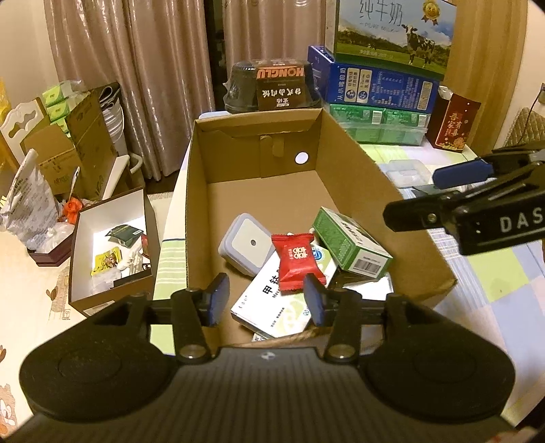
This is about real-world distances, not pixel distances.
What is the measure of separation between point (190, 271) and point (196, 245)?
2.31 inches

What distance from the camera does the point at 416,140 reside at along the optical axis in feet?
1.765

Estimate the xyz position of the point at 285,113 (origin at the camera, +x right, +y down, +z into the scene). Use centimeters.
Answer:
(2.8, -16.0, 37.4)

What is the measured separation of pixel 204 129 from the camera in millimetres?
367

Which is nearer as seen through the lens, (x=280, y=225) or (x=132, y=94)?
(x=280, y=225)

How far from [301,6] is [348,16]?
1.039 meters

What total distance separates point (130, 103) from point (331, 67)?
1.300 metres

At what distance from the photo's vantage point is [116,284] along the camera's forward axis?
0.565 m

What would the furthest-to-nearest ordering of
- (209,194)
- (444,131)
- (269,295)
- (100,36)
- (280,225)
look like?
(100,36) → (444,131) → (209,194) → (280,225) → (269,295)

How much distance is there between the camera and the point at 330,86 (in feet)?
1.486

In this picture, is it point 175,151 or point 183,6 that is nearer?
point 183,6

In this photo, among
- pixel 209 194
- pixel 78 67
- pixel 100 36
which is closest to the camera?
pixel 209 194

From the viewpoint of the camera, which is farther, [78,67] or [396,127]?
[78,67]

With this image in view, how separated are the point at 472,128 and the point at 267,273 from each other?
1.043 meters

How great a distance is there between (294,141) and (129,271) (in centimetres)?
53.9

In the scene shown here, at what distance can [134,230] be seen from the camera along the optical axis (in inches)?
28.16

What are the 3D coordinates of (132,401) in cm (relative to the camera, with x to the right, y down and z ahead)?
(-2.9, 4.0, 3.8)

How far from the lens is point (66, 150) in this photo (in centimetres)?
71.0

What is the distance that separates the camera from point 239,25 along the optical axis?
1.099m

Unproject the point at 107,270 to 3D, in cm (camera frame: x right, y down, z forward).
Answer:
(-45.7, 15.4, 60.8)

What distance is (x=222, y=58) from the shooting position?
49.98 inches

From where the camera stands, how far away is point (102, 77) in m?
1.158

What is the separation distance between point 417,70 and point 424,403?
589 mm
